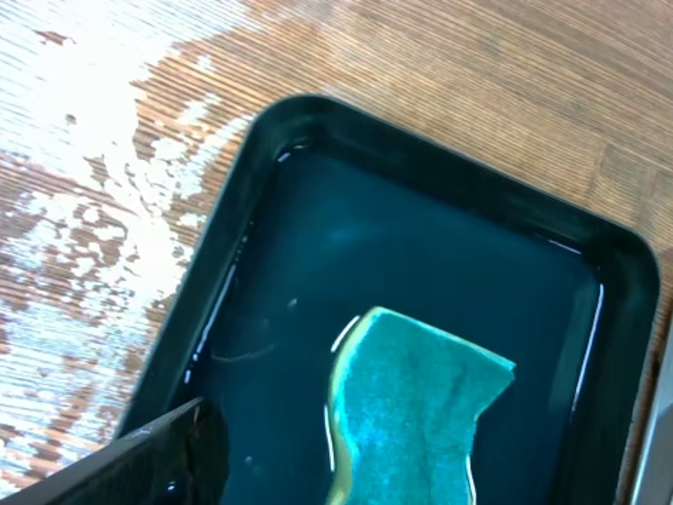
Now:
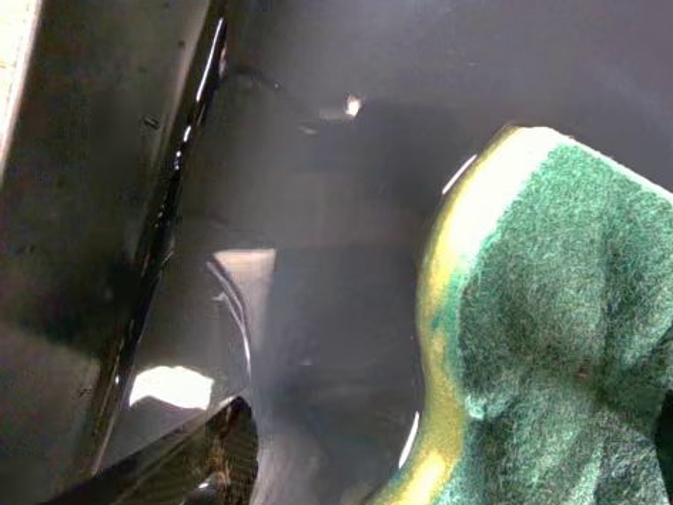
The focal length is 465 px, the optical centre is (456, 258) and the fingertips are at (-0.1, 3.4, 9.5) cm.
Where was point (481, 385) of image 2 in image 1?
[354, 430]
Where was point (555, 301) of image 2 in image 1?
[387, 383]
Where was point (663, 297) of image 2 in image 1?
[442, 379]
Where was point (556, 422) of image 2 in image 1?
[395, 448]
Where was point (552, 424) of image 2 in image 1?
[393, 449]
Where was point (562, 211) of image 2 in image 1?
[387, 343]
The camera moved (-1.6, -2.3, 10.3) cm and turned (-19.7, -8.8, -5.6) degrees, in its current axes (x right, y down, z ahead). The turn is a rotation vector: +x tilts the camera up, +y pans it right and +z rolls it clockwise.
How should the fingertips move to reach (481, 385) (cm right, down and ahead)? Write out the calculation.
Same point in image 1: (354, 430)
Lens distortion: small
Corrected for the turn = (354, 430) rotated by (19.7, 8.8, 5.6) degrees = (424, 255)
Disparity in y = 255 - 385 = -130 px
Pixels from centre = 255 - 258 = -3 px
Depth = (focal length * move down - pixels from centre * move ahead) / disparity = (465 * (-2.3) - (-3) * 10.3) / (-130) = (-1069.5 - (-30.9)) / (-130) = -1038.6 / (-130) = 8.0 cm
Right of the camera = (x - centre x) * depth / focal length = (481 - 456) * 8.0 / 465 = 0.4 cm
Down from the camera = (y - centre y) * depth / focal length = (385 - 258) * 8.0 / 465 = 2.2 cm
From the fingertips = (right, down, depth) - fingertips = (0.4, 2.2, 8.0) - (-0.1, 3.4, 9.5) = (0.5, -1.2, -1.5) cm
Would the fingertips close on that exact spot? maybe
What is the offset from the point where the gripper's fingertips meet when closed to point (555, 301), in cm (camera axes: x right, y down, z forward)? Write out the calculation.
Same point in image 1: (387, 383)
Lens distortion: small
Corrected for the turn = (387, 383) rotated by (19.7, 8.8, 5.6) degrees = (457, 216)
Disparity in x = 457 - 555 = -98 px
Pixels from centre = 457 - 456 = 1 px
Depth = (focal length * move right - pixels from centre * move ahead) / disparity = (465 * (-1.6) - 1 * 10.3) / (-98) = (-744 - 10.3) / (-98) = -754.3 / (-98) = 7.7 cm
Right of the camera = (x - centre x) * depth / focal length = (555 - 456) * 7.7 / 465 = 1.6 cm
Down from the camera = (y - centre y) * depth / focal length = (301 - 258) * 7.7 / 465 = 0.7 cm
From the fingertips = (right, down, depth) - fingertips = (1.6, 0.7, 7.7) - (-0.1, 3.4, 9.5) = (1.7, -2.7, -1.8) cm
Would the fingertips close on that exact spot? no
